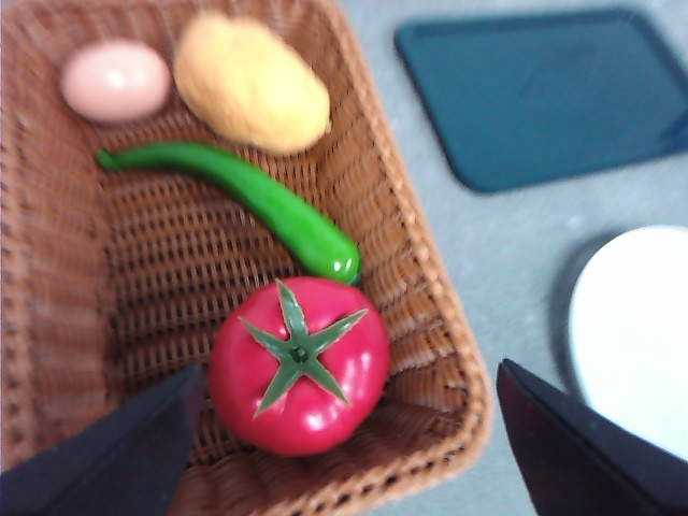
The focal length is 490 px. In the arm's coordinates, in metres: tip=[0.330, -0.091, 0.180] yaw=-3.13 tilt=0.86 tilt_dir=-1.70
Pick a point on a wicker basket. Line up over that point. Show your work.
Wicker basket: pixel (425, 270)
Going straight down, the gripper lands at: (323, 429)
Offset right in the image ≈ 0.050 m
Offset up in the image ≈ 0.078 m
Image right, in the arm's axes = (cos(yaw), sin(yaw)) = (cos(-3.13), sin(-3.13)) = (-1.000, -0.012)
Image up, in the arm's axes = (-sin(yaw), cos(yaw)) = (0.012, -1.000)
Move = offset right · image right + offset up · image up = 0.050 · (-1.000, -0.012) + 0.078 · (0.012, -1.000) = (-0.049, -0.079) m
Target = tip + move = (0.330, -0.091) + (-0.049, -0.079) = (0.281, -0.170) m
Length of the move = √((-0.049)² + (-0.079)²) = 0.093 m
Lined up to begin with (within 0.02 m)? 0.093 ≥ 0.02, so no
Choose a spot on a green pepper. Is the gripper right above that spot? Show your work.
Green pepper: pixel (243, 194)
Going straight down, the gripper lands at: (323, 429)
Offset right in the image ≈ -0.045 m
Offset up in the image ≈ 0.128 m
Image right, in the arm's axes = (cos(yaw), sin(yaw)) = (cos(-3.13), sin(-3.13)) = (-1.000, -0.012)
Image up, in the arm's axes = (-sin(yaw), cos(yaw)) = (0.012, -1.000)
Move = offset right · image right + offset up · image up = -0.045 · (-1.000, -0.012) + 0.128 · (0.012, -1.000) = (0.047, -0.127) m
Target = tip + move = (0.330, -0.091) + (0.047, -0.127) = (0.377, -0.218) m
Length of the move = √(0.047² + (-0.127)²) = 0.135 m
Lined up (within 0.02 m)? 0.135 ≥ 0.02, so no
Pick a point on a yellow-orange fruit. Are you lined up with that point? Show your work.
Yellow-orange fruit: pixel (252, 82)
Going straight down, the gripper lands at: (323, 429)
Offset right in the image ≈ -0.044 m
Offset up in the image ≈ 0.178 m
Image right, in the arm's axes = (cos(yaw), sin(yaw)) = (cos(-3.13), sin(-3.13)) = (-1.000, -0.012)
Image up, in the arm's axes = (-sin(yaw), cos(yaw)) = (0.012, -1.000)
Move = offset right · image right + offset up · image up = -0.044 · (-1.000, -0.012) + 0.178 · (0.012, -1.000) = (0.046, -0.177) m
Target = tip + move = (0.330, -0.091) + (0.046, -0.177) = (0.376, -0.268) m
Length of the move = √(0.046² + (-0.177)²) = 0.183 m
Lined up (within 0.02 m)? 0.183 ≥ 0.02, so no
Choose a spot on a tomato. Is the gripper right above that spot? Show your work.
Tomato: pixel (301, 367)
Going straight down, the gripper lands at: (323, 429)
Offset right in the image ≈ -0.011 m
Offset up in the image ≈ 0.022 m
Image right, in the arm's axes = (cos(yaw), sin(yaw)) = (cos(-3.13), sin(-3.13)) = (-1.000, -0.012)
Image up, in the arm's axes = (-sin(yaw), cos(yaw)) = (0.012, -1.000)
Move = offset right · image right + offset up · image up = -0.011 · (-1.000, -0.012) + 0.022 · (0.012, -1.000) = (0.011, -0.022) m
Target = tip + move = (0.330, -0.091) + (0.011, -0.022) = (0.341, -0.113) m
Length of the move = √(0.011² + (-0.022)²) = 0.025 m
Lined up (within 0.02 m)? 0.025 ≥ 0.02, so no
